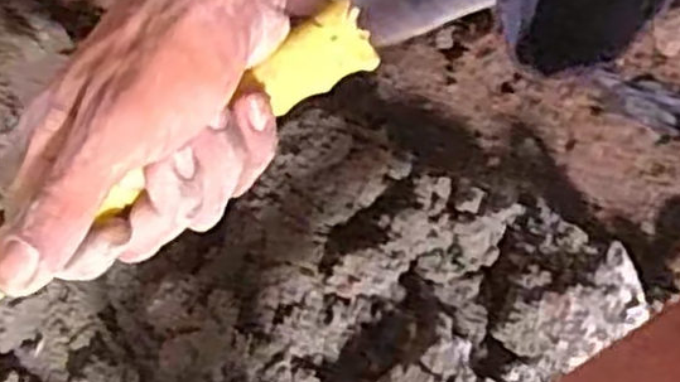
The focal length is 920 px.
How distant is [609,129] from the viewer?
1.677 ft

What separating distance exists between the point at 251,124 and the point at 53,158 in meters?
0.072

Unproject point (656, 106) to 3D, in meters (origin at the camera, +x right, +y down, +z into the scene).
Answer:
(0.170, -0.046, 0.521)

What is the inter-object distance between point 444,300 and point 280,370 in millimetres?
90

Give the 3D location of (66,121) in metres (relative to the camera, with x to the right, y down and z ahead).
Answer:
(-0.091, -0.023, 0.299)

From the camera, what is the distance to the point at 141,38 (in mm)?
294

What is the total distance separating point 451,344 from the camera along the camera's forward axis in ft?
1.426

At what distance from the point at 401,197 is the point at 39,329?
0.605 feet

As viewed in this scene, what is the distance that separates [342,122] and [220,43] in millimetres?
130

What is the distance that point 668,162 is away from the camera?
0.522m

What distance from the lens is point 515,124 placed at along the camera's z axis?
1.690ft

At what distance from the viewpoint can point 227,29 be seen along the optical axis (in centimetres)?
30.1

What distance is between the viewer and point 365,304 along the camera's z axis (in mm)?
447

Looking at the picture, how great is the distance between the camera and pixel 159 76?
0.945 feet

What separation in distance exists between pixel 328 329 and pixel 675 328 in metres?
0.180

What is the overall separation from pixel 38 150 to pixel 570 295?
0.820ft

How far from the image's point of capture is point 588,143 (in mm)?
512

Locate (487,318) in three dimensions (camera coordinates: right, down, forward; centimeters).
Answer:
(7.2, 6.3, 46.8)
